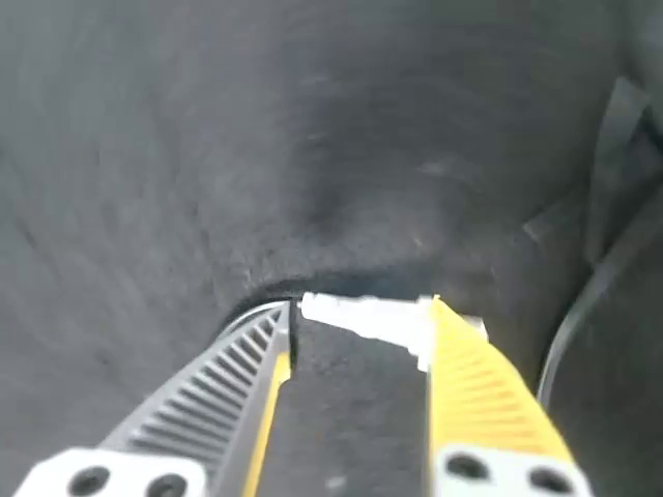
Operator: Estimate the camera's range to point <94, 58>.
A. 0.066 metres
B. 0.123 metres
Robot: B.
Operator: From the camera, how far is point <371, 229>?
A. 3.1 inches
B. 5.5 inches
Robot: B.
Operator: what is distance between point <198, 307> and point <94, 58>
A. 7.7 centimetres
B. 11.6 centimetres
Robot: A.
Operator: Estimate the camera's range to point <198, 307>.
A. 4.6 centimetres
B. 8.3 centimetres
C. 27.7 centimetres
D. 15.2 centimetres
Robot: D.
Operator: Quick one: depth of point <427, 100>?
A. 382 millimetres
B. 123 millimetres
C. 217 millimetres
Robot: B.
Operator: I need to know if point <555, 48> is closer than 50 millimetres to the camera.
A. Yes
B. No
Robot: B.
